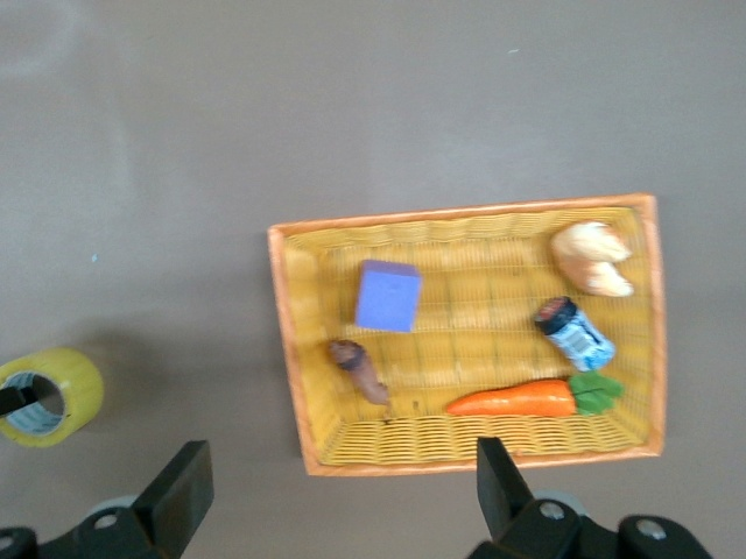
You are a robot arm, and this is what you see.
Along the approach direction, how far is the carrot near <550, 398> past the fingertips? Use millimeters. 331 mm
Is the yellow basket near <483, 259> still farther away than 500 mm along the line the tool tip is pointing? no
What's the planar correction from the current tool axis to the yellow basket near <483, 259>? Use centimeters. right by 13.9 cm and up by 4.4 cm
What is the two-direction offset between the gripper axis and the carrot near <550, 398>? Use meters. right by 0.212 m and down by 0.113 m
